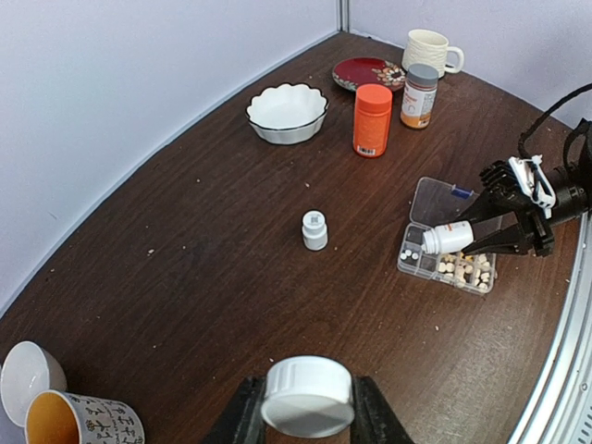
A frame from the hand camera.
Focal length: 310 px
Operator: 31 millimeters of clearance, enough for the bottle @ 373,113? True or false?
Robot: False.
